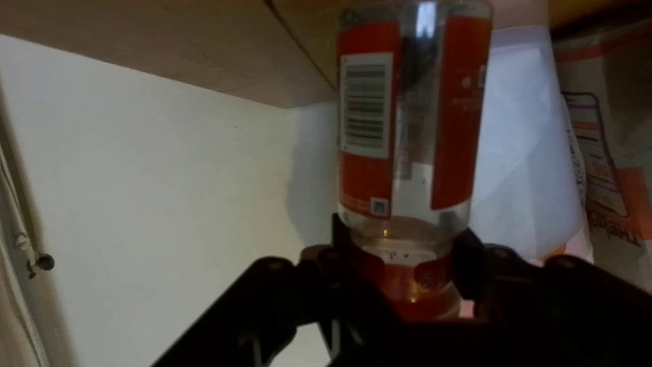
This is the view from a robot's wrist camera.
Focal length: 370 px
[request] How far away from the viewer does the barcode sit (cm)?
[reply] 12.8 centimeters
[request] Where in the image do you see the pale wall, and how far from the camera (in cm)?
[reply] [178, 152], 50.4 centimeters
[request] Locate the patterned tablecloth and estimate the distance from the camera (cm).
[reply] patterned tablecloth not visible
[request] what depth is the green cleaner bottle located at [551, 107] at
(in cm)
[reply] no green cleaner bottle in view
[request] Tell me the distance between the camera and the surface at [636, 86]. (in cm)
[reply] 25.0 centimeters
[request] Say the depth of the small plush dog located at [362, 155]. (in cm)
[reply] not in this picture
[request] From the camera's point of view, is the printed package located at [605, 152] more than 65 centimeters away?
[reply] no
